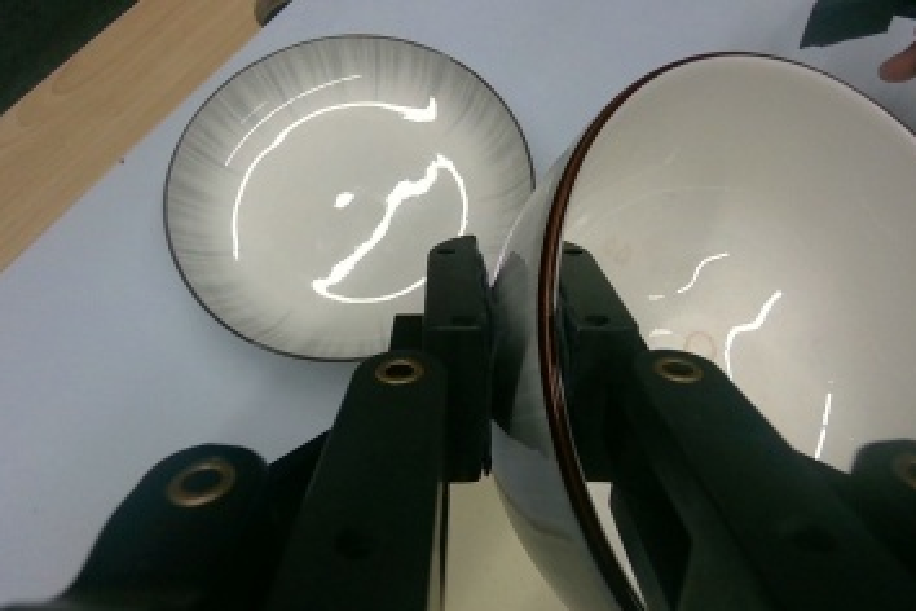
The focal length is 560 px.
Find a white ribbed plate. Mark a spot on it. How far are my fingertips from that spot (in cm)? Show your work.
Where the fingertips would meet: pixel (490, 286), depth: about 10.8 cm
White ribbed plate: pixel (353, 159), depth: about 31.0 cm
Ahead = object depth - fingertip depth = 31.0 - 10.8 = 20.2 cm
Right of the fingertips: about -6.7 cm
Down from the fingertips: about -7.9 cm
Distance = sqrt(ahead^2 + right^2 + down^2) = sqrt(20.2^2 + (-6.7)^2 + (-7.9)^2) = 22.7 cm
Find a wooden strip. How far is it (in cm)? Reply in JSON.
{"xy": [24, 169], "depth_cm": 33.2}
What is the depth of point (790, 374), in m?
0.134
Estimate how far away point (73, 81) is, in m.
0.352
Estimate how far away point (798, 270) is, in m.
0.131
